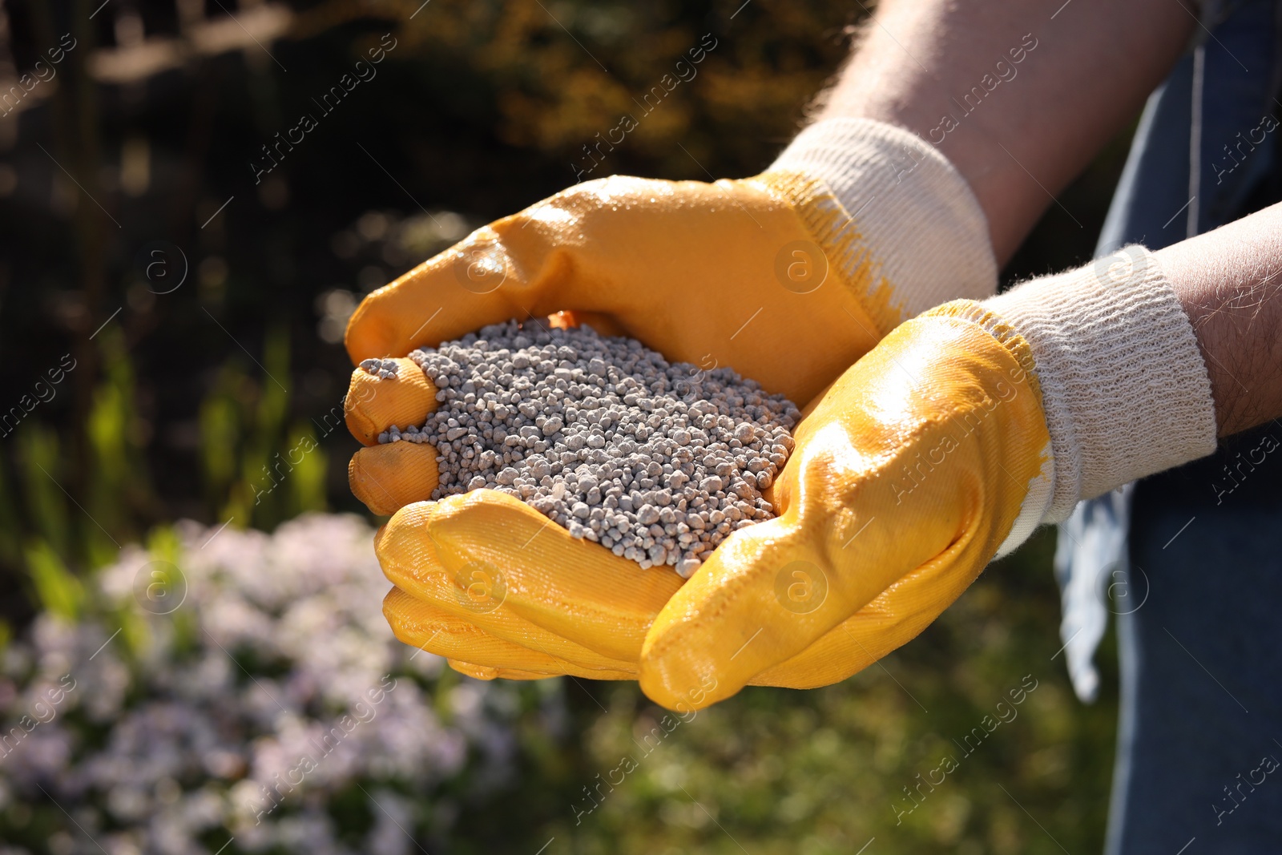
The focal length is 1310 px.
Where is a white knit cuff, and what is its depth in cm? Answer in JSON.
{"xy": [1113, 374], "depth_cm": 45.3}
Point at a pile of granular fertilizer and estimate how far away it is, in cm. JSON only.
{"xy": [606, 436], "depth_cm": 50.1}
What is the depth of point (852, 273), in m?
0.544
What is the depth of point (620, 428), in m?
0.503
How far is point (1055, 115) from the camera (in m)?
0.552
